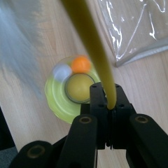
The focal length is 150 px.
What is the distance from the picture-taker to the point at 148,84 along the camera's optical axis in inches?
12.73

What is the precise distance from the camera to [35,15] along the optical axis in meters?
0.276

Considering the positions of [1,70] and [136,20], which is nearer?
[1,70]

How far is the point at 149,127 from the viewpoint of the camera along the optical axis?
2.56 inches

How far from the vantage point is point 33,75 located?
0.917 ft

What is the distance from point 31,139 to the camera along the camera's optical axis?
284 mm

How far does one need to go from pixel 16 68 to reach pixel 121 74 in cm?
19.9

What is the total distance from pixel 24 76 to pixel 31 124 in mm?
87

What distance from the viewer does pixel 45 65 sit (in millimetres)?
282

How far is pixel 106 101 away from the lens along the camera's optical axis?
8.6 centimetres

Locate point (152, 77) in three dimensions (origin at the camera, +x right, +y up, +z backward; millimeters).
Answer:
(149, 13, -324)

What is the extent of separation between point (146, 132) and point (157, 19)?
0.331 meters

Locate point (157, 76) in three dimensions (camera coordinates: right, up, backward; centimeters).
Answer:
(16.1, 1.6, -32.6)

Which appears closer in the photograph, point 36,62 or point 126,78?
point 36,62

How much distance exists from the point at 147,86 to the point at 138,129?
28.4 cm

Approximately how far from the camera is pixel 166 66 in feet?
1.080

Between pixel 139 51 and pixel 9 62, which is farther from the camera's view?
pixel 139 51
